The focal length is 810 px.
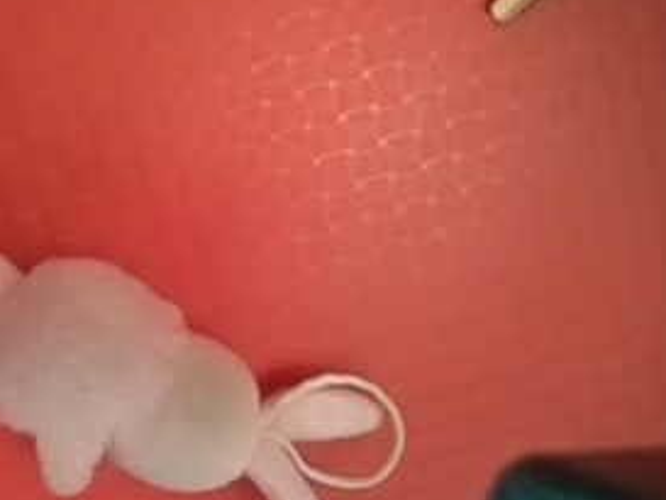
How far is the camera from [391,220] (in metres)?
0.200

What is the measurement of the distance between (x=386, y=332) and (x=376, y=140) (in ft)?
0.155

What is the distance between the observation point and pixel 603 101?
0.682 feet

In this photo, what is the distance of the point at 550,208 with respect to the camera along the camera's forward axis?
20.9 centimetres

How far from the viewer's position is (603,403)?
0.722ft

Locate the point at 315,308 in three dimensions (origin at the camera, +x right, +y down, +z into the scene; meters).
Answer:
(-0.004, 0.014, 0.199)

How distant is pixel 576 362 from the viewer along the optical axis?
217mm

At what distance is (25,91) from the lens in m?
0.177

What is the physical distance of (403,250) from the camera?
20.2 cm

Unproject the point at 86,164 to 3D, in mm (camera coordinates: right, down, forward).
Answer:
(-56, -20, 182)

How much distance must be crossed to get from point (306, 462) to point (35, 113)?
0.355ft

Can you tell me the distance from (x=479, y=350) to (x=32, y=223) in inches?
4.52

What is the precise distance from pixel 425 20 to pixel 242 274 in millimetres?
73

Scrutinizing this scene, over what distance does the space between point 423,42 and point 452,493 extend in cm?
11.4

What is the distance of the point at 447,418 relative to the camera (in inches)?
8.30

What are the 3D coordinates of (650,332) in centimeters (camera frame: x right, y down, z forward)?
(8.2, 2.1, 22.0)

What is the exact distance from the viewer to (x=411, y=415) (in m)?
0.209
